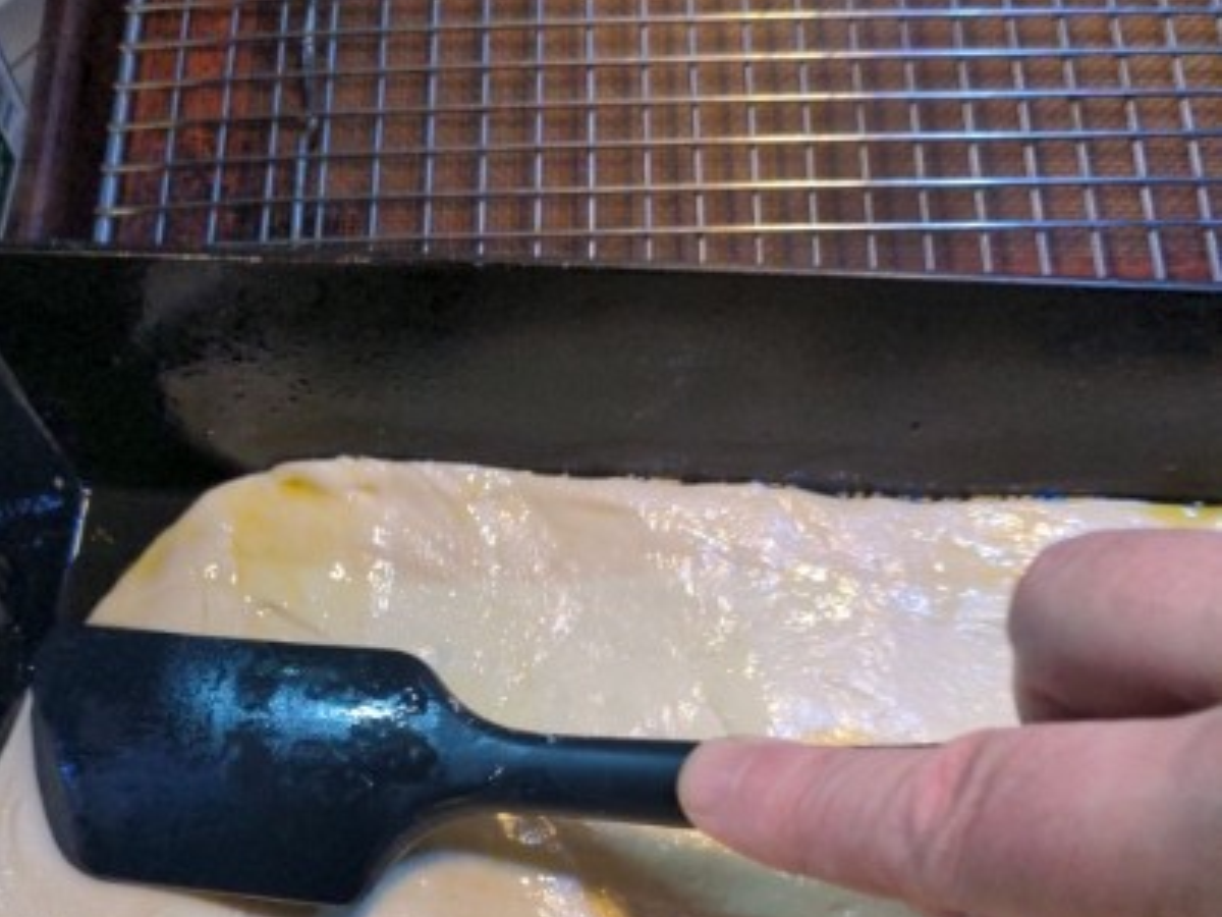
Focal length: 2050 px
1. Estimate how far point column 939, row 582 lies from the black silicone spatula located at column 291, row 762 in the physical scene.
Measured in 3D, the distance from the black silicone spatula located at column 291, row 762 to point column 939, row 582 is 10.6 centimeters.
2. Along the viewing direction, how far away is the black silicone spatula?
By my estimate, the black silicone spatula is 28.7 centimeters from the camera.
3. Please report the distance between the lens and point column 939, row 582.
Seen from the camera, point column 939, row 582 lies at a depth of 31.9 centimeters.
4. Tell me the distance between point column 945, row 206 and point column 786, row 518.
The straight-line distance between point column 945, row 206 and point column 786, row 518 is 7.5 centimeters.
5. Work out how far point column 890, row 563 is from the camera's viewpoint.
Relative to the camera, point column 890, row 563 sits at a depth of 32.0 centimeters.
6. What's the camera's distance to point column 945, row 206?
The depth at point column 945, row 206 is 35.7 centimeters.
